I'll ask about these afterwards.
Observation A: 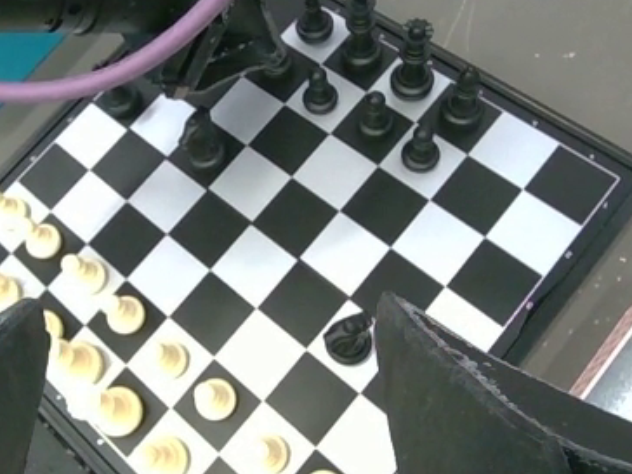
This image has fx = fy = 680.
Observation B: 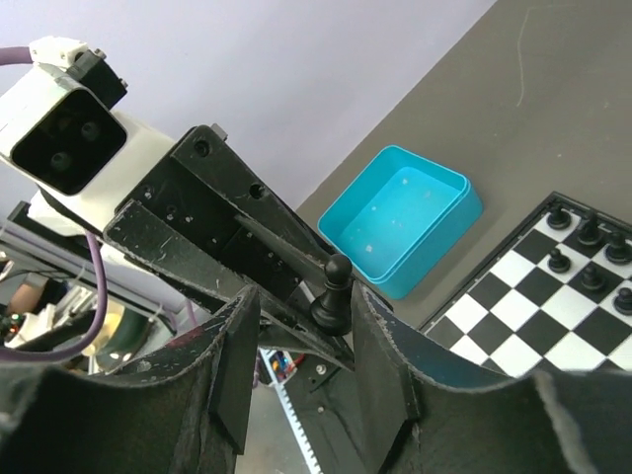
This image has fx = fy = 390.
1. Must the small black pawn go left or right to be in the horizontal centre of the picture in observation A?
left
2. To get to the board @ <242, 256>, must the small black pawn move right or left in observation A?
left
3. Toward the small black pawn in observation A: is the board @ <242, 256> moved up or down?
up
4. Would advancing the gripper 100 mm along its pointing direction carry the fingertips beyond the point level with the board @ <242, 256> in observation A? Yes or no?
no
